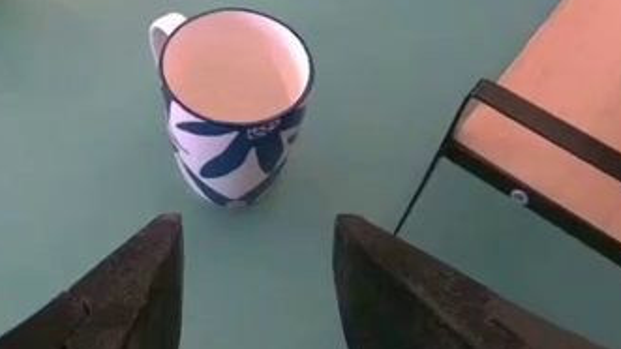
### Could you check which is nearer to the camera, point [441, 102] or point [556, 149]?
point [556, 149]

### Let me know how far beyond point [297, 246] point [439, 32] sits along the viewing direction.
11.7 centimeters

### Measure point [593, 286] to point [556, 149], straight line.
17.2 centimeters

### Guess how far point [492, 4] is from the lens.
53.4 centimeters

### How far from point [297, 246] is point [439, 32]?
22.7 centimeters

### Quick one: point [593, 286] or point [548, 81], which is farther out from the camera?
point [593, 286]

